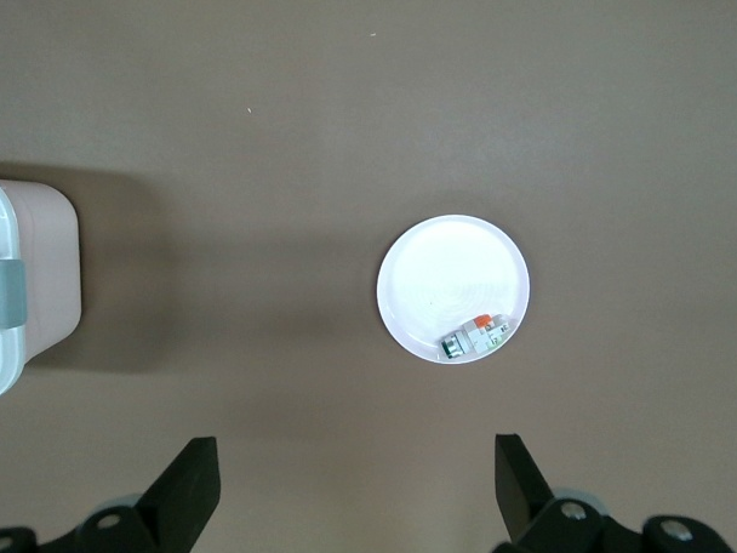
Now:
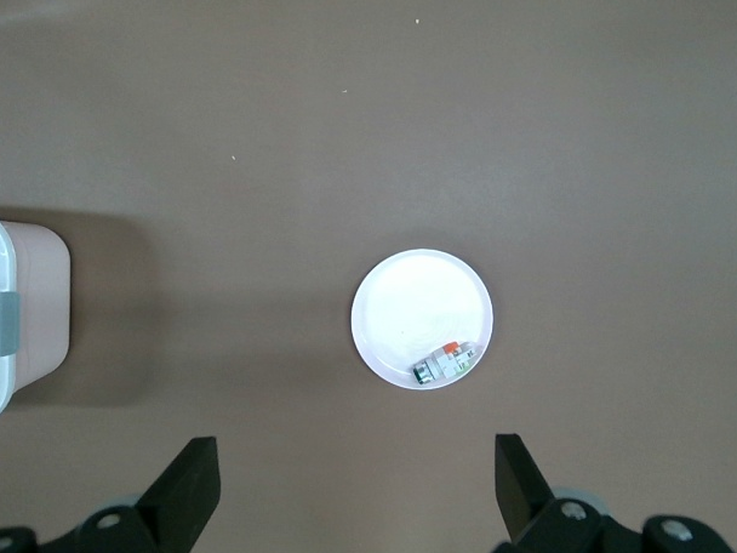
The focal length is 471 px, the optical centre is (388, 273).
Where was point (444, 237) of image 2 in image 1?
[479, 201]
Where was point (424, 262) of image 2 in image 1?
[458, 229]
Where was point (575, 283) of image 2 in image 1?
[620, 254]
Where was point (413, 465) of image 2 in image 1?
[439, 438]
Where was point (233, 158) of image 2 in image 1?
[249, 110]
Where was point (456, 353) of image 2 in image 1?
[489, 327]
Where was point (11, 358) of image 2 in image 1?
[20, 329]
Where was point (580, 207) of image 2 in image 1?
[632, 171]
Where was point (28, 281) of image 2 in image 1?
[33, 247]
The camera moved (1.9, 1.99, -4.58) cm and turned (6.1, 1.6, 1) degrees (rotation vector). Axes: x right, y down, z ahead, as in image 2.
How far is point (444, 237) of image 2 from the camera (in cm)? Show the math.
In image 1: (479, 201)
Lens distortion: small
Corrected for the turn = (479, 201) rotated by (-6.1, -1.6, -1) degrees = (464, 250)
Disparity in x = 464 - 444 = 20 px
Pixels from centre = 464 - 388 = 76 px
Depth = (focal length · move right - pixels from centre · move ahead) / disparity = (471 · 1.9 - 76 · (-4.58)) / 20 = (894.9 - (-348.08)) / 20 = 1242.98 / 20 = 62.1 cm
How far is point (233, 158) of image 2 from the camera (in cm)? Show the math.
In image 1: (249, 110)
Lens distortion: small
Corrected for the turn = (249, 110) rotated by (-6.1, -1.6, -1) degrees = (237, 166)
Disparity in y = 166 - 158 = 8 px, too small to triangulate
Estimated depth ≈ 60.6 cm
